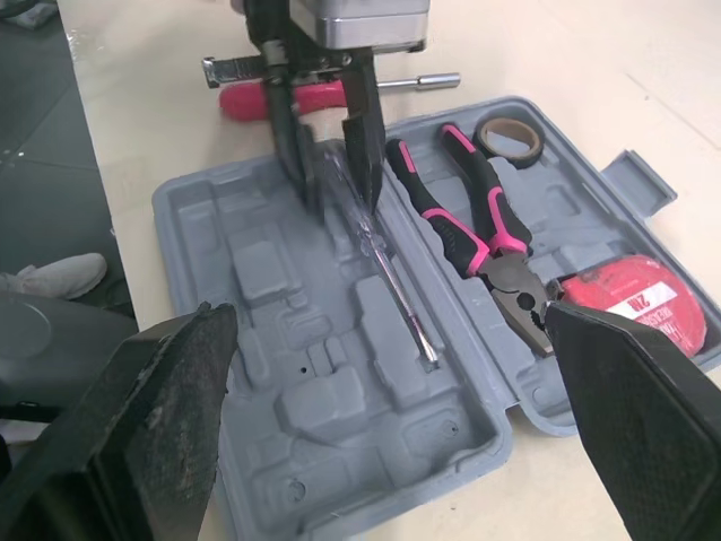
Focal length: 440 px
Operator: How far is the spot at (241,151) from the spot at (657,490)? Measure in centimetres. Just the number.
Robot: 27.1
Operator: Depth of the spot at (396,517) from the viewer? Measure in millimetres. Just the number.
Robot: 177
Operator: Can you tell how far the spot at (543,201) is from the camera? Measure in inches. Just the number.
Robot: 10.1
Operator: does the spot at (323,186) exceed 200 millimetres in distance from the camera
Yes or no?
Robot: Yes
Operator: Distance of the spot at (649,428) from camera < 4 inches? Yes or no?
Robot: Yes
